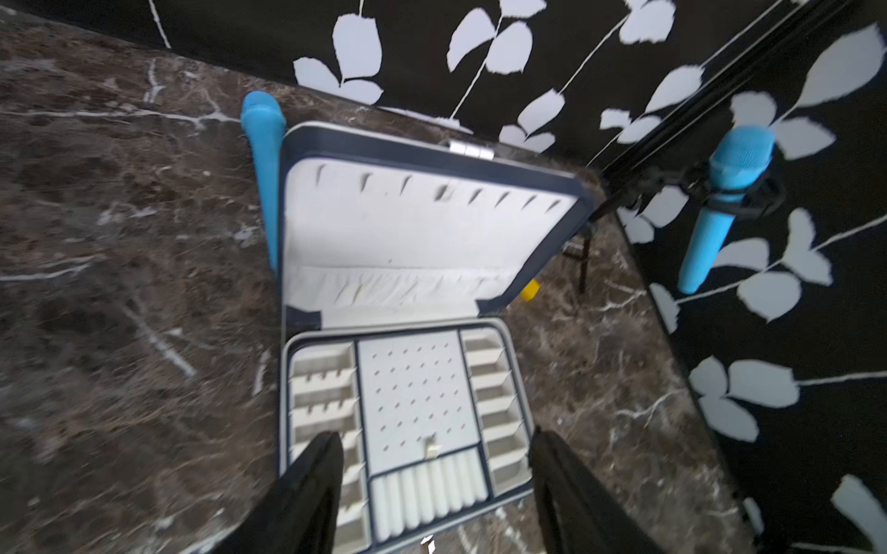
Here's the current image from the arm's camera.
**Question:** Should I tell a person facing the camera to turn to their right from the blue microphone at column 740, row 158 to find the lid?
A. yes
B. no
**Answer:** A

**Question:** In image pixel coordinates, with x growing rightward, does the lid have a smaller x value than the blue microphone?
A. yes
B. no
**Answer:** A

